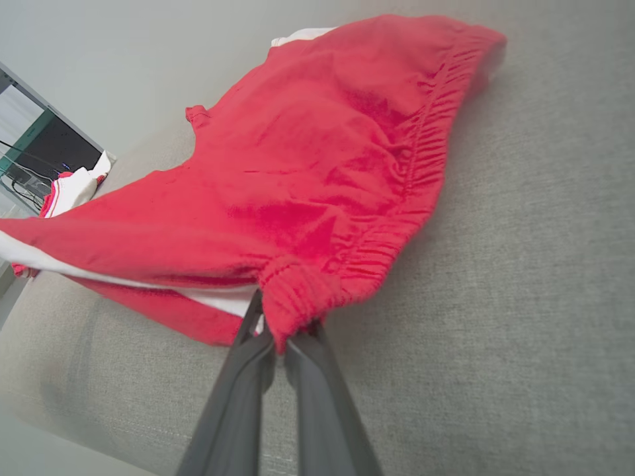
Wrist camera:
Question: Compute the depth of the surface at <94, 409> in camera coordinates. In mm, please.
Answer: 219 mm

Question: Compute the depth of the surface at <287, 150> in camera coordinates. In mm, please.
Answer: 203 mm

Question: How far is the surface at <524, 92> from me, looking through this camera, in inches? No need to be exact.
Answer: 7 in

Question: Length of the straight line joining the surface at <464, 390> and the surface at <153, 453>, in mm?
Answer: 187 mm

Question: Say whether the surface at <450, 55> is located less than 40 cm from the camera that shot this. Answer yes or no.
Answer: yes

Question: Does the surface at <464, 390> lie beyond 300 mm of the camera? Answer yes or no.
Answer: no

